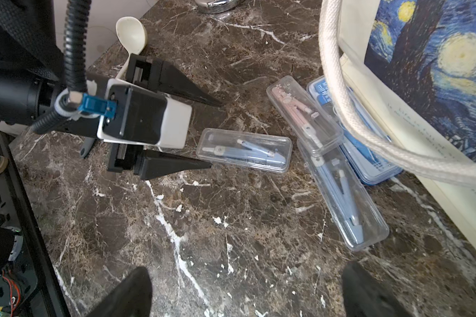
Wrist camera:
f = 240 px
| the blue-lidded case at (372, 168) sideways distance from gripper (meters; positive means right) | 0.144 |
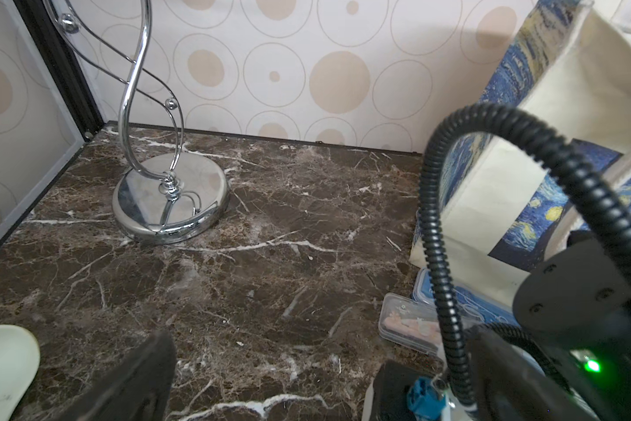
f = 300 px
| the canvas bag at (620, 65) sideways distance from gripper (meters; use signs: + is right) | 0.182 |
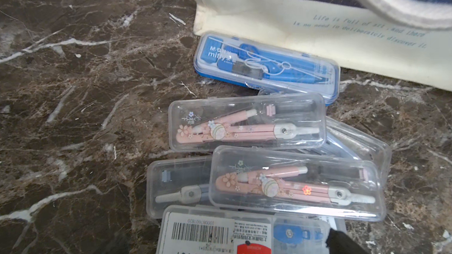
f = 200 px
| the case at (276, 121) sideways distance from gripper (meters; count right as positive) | 0.043 |
